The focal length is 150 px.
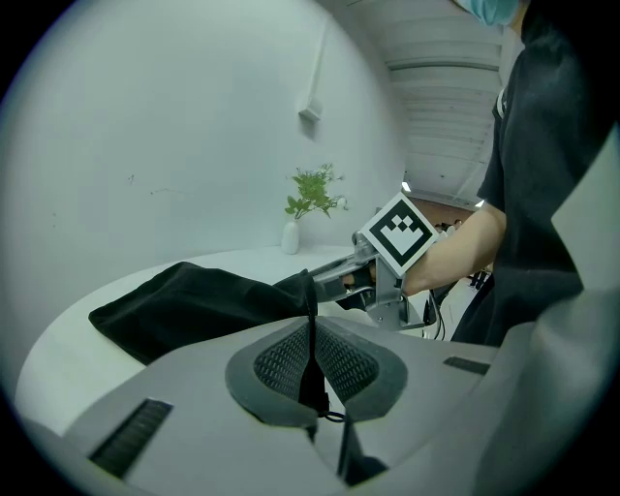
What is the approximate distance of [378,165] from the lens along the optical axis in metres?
1.118

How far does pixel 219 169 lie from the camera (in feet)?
1.192

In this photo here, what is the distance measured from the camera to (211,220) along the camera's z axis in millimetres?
394

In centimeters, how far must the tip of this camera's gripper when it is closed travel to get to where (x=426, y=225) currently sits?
14.0

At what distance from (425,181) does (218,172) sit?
5.153 meters

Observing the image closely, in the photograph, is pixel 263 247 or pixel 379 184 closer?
pixel 263 247

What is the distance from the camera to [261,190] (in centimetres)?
48.6

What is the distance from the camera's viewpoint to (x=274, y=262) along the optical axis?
1.484 ft

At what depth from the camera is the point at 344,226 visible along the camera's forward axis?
3.179 feet

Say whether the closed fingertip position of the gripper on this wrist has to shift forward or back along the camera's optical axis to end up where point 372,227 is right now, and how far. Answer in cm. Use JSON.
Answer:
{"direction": "forward", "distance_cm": 3.3}

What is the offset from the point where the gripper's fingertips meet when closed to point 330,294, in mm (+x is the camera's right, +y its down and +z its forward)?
(16, 4, 59)

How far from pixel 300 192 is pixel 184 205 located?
351 millimetres

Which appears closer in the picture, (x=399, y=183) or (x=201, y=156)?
(x=201, y=156)

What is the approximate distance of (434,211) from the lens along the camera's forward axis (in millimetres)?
3769

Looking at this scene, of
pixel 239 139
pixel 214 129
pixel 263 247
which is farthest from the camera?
pixel 263 247

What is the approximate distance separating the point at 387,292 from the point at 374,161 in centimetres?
125.4

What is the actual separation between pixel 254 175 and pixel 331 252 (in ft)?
1.439

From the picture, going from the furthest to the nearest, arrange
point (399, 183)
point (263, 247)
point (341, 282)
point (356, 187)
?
point (399, 183)
point (356, 187)
point (263, 247)
point (341, 282)

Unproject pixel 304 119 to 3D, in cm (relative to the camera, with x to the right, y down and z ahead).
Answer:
(-2.5, -53.5, 50.0)

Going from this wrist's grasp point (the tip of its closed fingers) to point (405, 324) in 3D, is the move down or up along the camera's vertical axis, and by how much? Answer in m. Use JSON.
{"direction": "down", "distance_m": 0.050}

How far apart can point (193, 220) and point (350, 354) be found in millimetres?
480

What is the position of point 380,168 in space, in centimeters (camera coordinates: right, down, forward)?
(63.1, -71.5, 116.2)

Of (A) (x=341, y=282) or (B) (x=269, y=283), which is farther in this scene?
(B) (x=269, y=283)

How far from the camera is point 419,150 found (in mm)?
2401

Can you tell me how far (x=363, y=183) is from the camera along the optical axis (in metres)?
1.008

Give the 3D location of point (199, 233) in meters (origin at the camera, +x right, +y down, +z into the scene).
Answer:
(-0.335, -0.038, 0.377)

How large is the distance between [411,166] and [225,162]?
4421 millimetres
